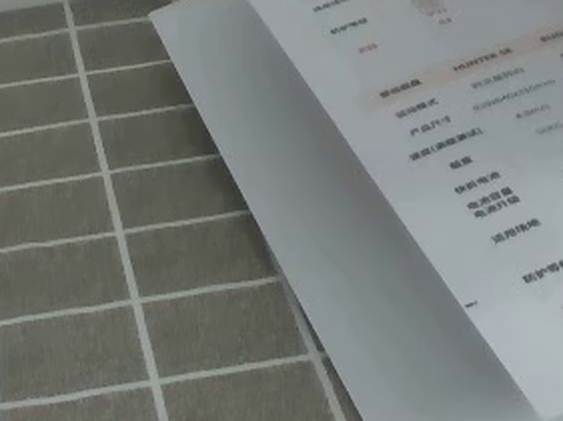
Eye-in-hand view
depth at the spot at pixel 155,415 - 36 centimetres
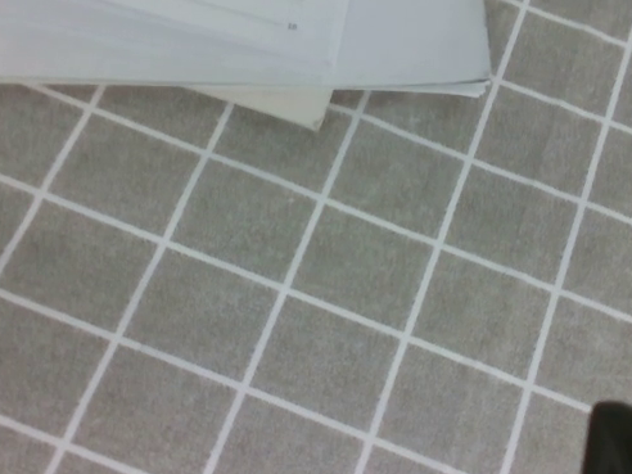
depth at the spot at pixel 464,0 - 33 centimetres
